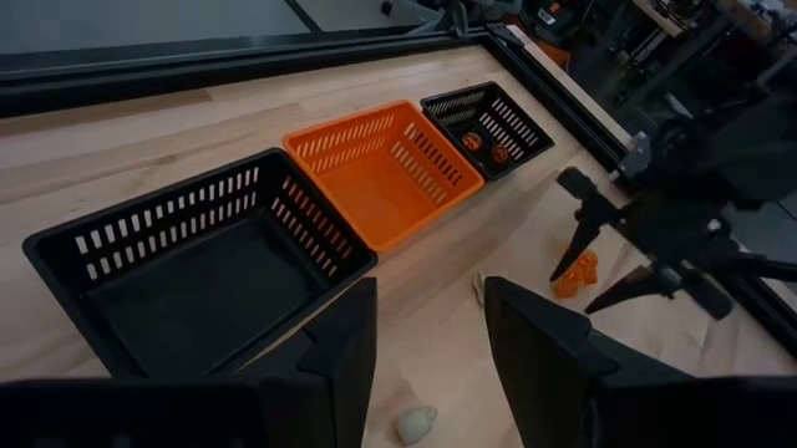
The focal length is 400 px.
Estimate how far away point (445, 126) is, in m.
0.484
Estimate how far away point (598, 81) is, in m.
3.013
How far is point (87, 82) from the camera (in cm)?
29.8
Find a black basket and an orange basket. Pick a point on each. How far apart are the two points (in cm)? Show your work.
Black basket: pixel (187, 273), depth: about 26.9 cm
Orange basket: pixel (377, 157), depth: about 41.0 cm
Gap in the image plane: about 15.7 cm
Depth gap = 41.0 - 26.9 = 14.1 cm
Total distance = sqrt(gap in the image plane^2 + depth gap^2) = sqrt(15.7^2 + 14.1^2) = 21.1 cm
